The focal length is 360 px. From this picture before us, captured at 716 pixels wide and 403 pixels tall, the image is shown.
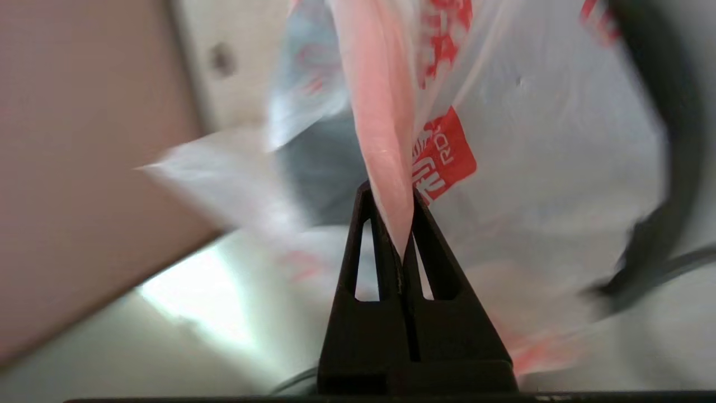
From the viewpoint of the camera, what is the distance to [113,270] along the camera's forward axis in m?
0.648

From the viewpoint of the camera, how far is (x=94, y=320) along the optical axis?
0.654 metres

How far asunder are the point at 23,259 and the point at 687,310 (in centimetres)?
90.7

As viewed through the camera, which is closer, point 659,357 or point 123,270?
point 659,357

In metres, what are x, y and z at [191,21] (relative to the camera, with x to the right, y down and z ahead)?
(-0.309, -0.335, 0.659)

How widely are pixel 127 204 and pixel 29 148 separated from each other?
0.162 metres

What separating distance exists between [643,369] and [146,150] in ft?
2.801

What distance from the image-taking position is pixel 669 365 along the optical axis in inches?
17.68

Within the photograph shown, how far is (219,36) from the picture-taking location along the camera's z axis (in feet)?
2.093

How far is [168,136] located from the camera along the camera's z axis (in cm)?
67.8

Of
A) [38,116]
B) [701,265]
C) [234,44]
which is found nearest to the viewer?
[701,265]

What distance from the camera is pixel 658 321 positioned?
1.423ft

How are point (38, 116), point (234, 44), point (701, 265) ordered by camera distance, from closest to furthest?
point (701, 265)
point (38, 116)
point (234, 44)

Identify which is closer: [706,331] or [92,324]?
[706,331]

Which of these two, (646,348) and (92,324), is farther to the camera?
(92,324)

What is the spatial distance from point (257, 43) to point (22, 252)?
487 mm

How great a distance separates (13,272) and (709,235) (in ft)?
2.974

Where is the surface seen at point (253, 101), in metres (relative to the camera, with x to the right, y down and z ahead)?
(-0.193, -0.186, 0.659)

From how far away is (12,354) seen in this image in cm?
55.8

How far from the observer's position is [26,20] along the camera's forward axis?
49.2 centimetres

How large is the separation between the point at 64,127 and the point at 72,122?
1.5 cm

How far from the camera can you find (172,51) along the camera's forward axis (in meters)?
0.656

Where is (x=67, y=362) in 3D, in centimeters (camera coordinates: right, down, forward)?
(-50.8, 28.1, 61.7)
